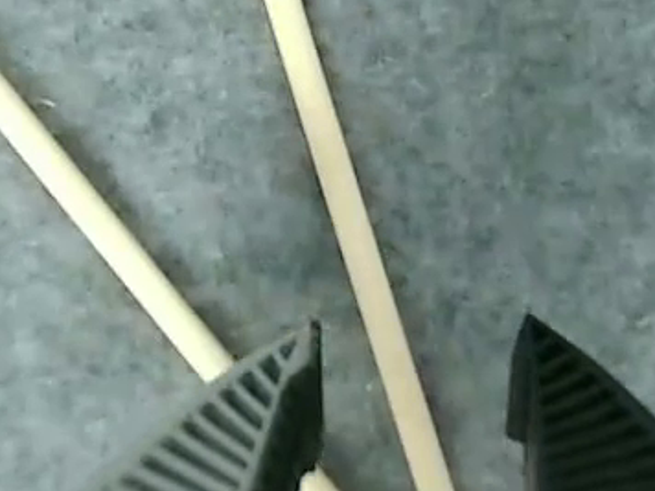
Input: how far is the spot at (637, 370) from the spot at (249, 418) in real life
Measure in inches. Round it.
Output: 4in.
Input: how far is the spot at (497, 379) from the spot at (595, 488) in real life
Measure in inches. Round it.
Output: 3in.
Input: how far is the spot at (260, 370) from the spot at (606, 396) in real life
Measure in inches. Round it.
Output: 2in.
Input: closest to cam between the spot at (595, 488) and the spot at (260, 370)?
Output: The spot at (595, 488).
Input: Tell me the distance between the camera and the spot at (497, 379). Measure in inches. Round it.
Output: 6in.
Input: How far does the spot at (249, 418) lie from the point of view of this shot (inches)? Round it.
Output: 4in.
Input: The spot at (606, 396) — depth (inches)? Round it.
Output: 4in.
